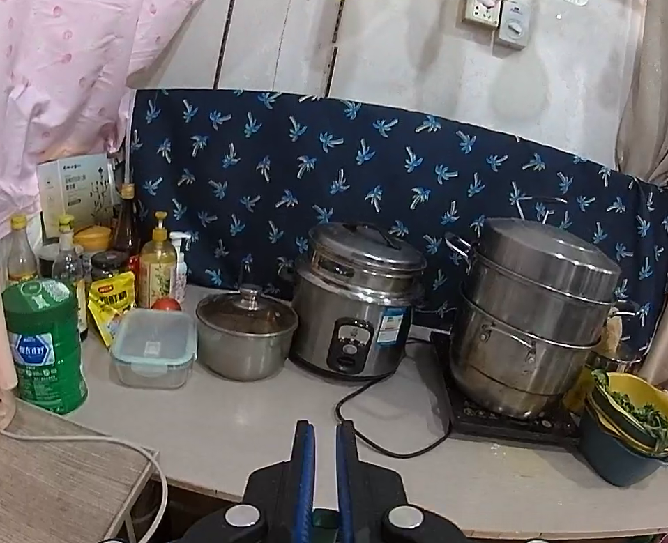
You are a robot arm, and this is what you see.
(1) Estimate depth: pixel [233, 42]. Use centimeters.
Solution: 98.8 cm
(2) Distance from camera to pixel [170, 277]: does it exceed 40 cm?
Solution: Yes
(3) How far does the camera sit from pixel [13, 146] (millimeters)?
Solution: 605 mm
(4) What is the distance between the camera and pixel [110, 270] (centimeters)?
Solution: 77.9 cm
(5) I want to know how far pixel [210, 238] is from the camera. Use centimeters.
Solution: 108.9 cm
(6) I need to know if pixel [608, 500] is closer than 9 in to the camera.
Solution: No
